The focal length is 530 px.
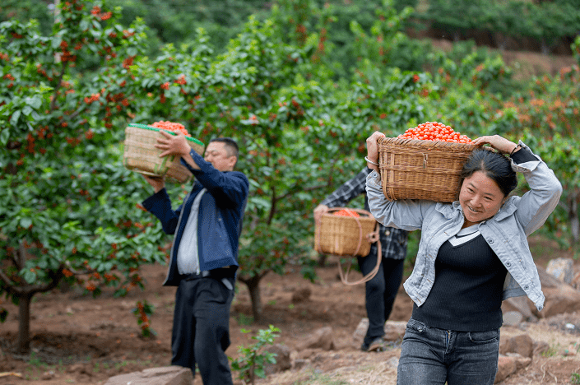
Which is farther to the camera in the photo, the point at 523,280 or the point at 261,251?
the point at 261,251

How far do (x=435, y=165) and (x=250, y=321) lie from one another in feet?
17.7

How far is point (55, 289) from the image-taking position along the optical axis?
8.76 m

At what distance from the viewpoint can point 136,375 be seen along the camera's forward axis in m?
3.87

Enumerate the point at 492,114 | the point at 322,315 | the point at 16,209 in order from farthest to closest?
the point at 492,114 → the point at 322,315 → the point at 16,209

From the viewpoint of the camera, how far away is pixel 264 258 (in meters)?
6.57

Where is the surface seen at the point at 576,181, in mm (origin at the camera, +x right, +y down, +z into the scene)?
(5279, -204, 9839)

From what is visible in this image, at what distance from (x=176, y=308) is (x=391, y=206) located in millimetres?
1831

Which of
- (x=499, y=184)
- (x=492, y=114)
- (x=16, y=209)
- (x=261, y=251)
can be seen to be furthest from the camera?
(x=492, y=114)

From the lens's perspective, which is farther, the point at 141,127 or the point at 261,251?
the point at 261,251

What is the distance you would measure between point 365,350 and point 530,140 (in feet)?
12.2

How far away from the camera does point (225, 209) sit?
3572 mm

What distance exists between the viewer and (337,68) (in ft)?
51.6

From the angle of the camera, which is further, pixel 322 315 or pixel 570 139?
pixel 570 139

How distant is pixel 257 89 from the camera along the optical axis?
6.03 m

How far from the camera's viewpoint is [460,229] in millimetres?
2381

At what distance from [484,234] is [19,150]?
4.27m

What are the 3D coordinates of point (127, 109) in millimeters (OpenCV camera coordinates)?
(-1662, -848, 5375)

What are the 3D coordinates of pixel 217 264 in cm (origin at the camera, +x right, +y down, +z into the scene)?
(-46, 46, 336)

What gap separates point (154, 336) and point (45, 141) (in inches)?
106

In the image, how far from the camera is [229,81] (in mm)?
5162

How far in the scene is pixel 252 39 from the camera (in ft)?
19.4

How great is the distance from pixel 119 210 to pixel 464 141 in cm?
345
